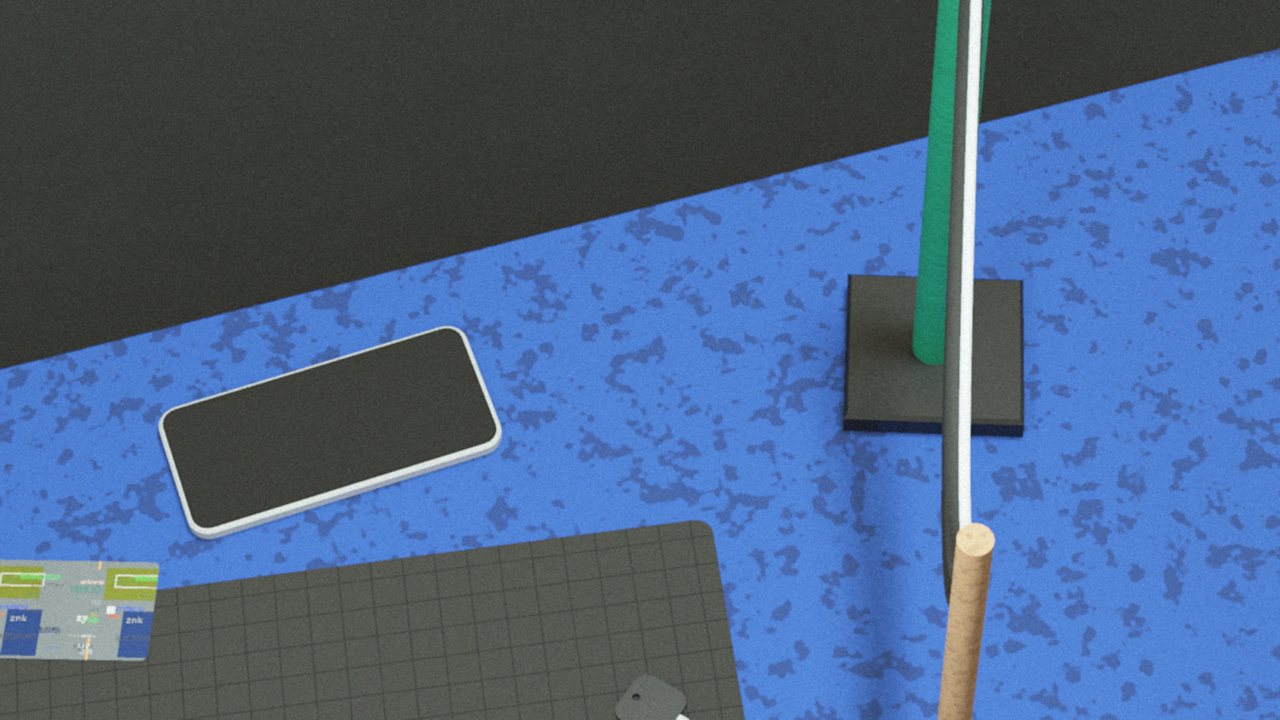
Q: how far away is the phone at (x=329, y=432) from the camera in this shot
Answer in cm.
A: 158
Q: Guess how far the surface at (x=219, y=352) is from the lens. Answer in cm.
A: 162
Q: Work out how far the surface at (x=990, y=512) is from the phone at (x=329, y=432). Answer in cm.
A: 33
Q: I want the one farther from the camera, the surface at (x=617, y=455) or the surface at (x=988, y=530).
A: surface at (x=617, y=455)
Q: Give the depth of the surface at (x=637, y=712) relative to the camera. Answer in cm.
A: 150
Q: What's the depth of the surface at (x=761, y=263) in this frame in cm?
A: 164
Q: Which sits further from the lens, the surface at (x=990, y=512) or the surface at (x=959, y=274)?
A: surface at (x=990, y=512)
